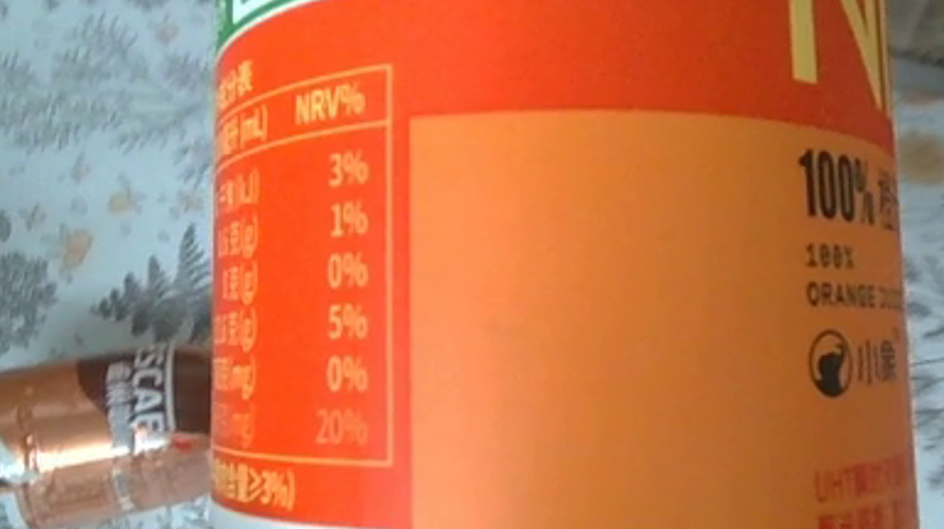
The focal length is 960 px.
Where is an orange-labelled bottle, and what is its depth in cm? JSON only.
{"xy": [572, 268], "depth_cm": 6.1}
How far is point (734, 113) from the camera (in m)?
0.065
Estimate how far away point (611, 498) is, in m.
0.060
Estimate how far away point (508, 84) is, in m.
0.062
